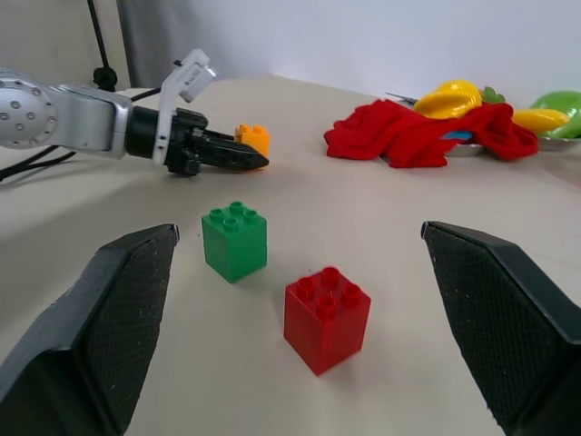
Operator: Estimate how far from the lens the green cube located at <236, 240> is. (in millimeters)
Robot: Maybe 225 millimeters.
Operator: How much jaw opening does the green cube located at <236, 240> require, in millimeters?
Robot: Around 44 millimeters, I'd say.
